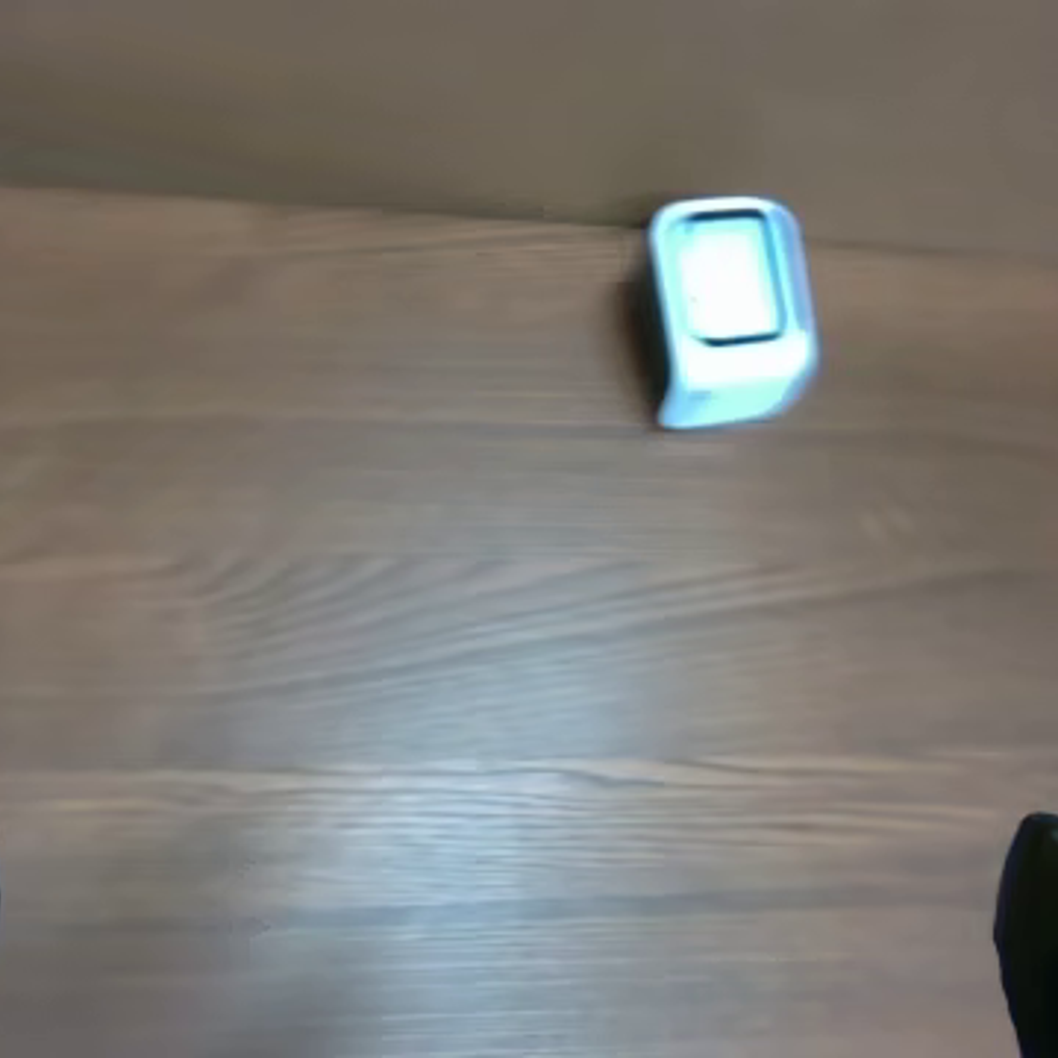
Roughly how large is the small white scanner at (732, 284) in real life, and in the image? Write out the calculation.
Actual size ≈ 13.8 cm
Opposite edges: (728, 197), (739, 420)
Apparent size = √((739 − 728)² + (420 − 197)²) = 223 px
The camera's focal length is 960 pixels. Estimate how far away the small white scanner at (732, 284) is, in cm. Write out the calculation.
Distance = focal length × actual size / apparent size = 960 × 13.8 / 223 = 59.4 cm
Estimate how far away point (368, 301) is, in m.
0.626
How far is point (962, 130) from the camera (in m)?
0.615
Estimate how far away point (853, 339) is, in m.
0.681
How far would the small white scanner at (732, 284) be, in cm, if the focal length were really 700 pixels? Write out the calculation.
Distance = focal length × actual size / apparent size = 700 × 13.8 / 223 = 43.3 cm
